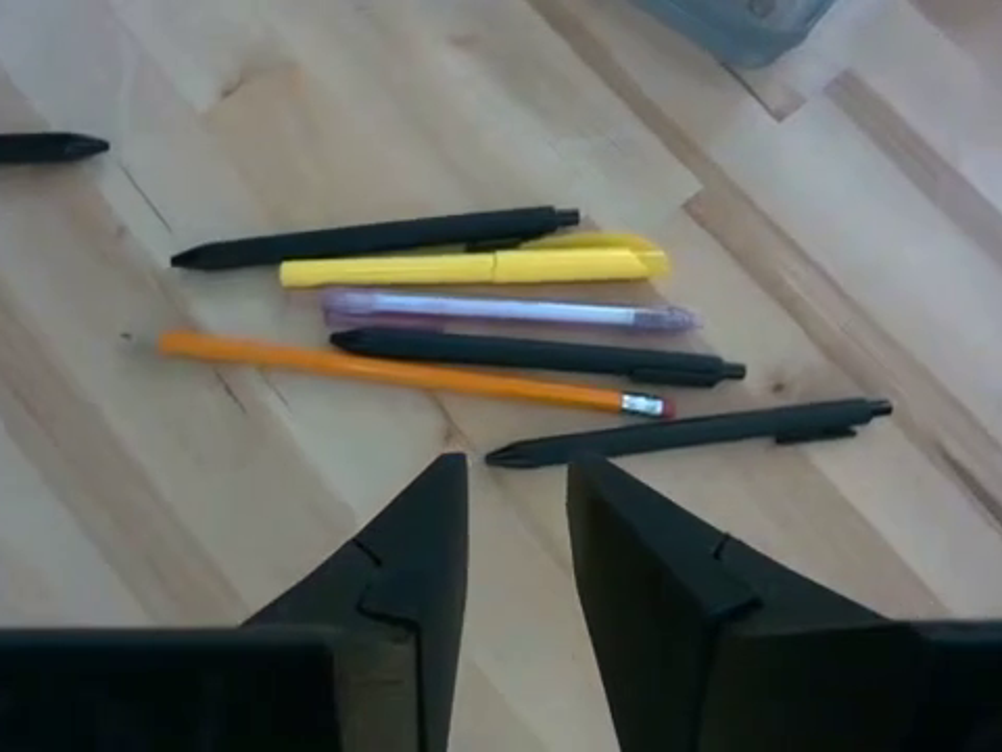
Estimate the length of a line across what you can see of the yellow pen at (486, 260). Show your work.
Real span ≈ 13.7 cm
Edge pixels: (280, 267), (664, 255)
Span in the image = √((664 - 280)² + (267 - 255)²) = 384 px
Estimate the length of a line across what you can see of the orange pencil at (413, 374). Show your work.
Real span ≈ 17.7 cm
Edge pixels: (157, 340), (666, 408)
Span in the image = √((666 - 157)² + (408 - 340)²) = 514 px
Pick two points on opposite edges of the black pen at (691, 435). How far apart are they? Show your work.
Real span ≈ 14.5 cm
Edge pixels: (486, 458), (887, 414)
Span in the image = √((887 - 486)² + (458 - 414)²) = 403 px
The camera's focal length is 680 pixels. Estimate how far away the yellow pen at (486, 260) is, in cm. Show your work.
Depth = focal length · real span / span in the image = 680 · 13.7 / 384 = 24.3 cm
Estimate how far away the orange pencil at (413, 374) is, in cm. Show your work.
Depth = focal length · real span / span in the image = 680 · 17.7 / 514 = 23.4 cm
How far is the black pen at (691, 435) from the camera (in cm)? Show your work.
Depth = focal length · real span / span in the image = 680 · 14.5 / 403 = 24.5 cm
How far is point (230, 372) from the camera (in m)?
0.24
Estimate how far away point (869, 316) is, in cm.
25.4
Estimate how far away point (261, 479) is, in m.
0.23
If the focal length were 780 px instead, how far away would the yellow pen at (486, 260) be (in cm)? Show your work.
Depth = focal length · real span / span in the image = 780 · 13.7 / 384 = 27.8 cm
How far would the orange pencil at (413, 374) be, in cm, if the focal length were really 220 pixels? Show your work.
Depth = focal length · real span / span in the image = 220 · 17.7 / 514 = 7.6 cm
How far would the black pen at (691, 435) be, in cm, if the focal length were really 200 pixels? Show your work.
Depth = focal length · real span / span in the image = 200 · 14.5 / 403 = 7.2 cm
